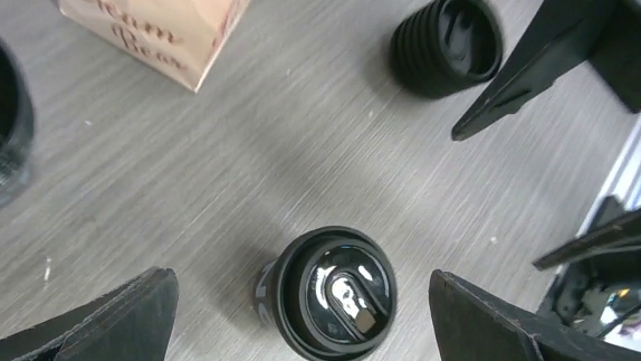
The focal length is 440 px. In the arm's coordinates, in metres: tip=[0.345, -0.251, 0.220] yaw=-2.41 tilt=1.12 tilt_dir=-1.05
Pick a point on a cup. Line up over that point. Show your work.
Cup: pixel (326, 293)
Going straight down, the gripper lands at: (195, 295)
Gap right in the picture: about 0.061 m
Gap up in the picture: about -0.001 m
Picture right, in the arm's axes = (cos(yaw), sin(yaw)) = (cos(-2.41), sin(-2.41)) = (-0.744, -0.668)
Picture up, in the arm's axes = (-sin(yaw), cos(yaw)) = (0.668, -0.744)
Move = gap right * picture right + gap up * picture up = 0.061 * (-0.744, -0.668) + (-0.001) * (0.668, -0.744) = (-0.046, -0.040) m
Target = tip + move = (0.345, -0.251) + (-0.046, -0.040) = (0.299, -0.291) m
Distance to move = sqrt((-0.046)^2 + (-0.040)^2) = 0.061 m
Already lined up (within 0.02 m)? 0.061 >= 0.02, so no
